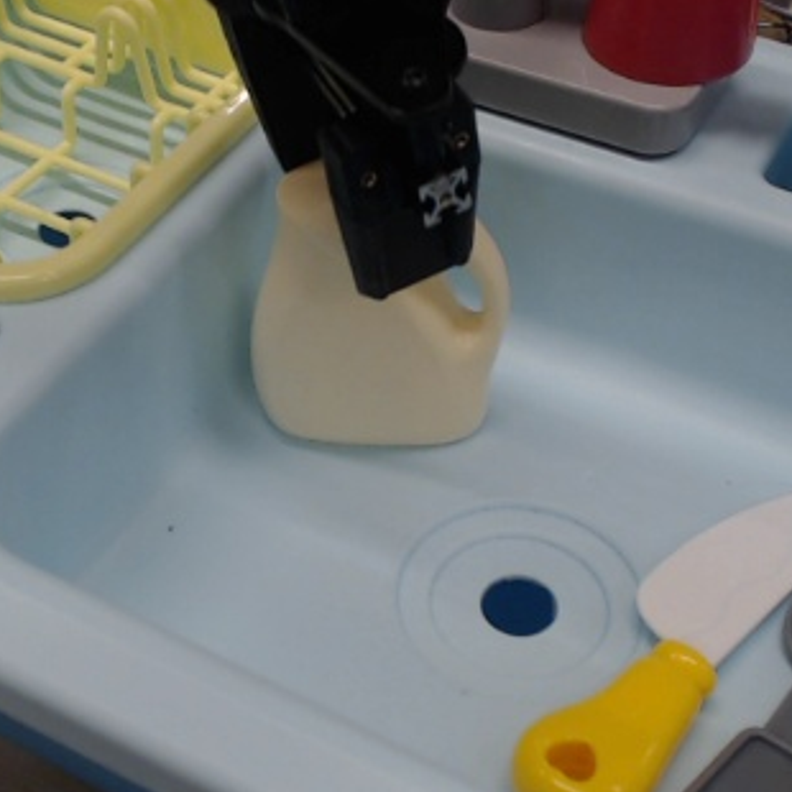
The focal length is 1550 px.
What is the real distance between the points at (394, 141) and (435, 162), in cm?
1.1
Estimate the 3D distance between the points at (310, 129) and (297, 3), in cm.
7.3
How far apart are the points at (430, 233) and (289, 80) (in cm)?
5.5
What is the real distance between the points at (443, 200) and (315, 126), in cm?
8.2
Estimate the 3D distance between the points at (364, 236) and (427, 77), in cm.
4.1
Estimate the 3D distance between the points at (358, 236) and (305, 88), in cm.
6.2
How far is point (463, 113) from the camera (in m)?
0.297
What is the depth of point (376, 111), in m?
0.294
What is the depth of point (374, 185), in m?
0.300
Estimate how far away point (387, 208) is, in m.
0.305
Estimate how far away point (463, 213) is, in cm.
32.0
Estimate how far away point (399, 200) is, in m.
0.305
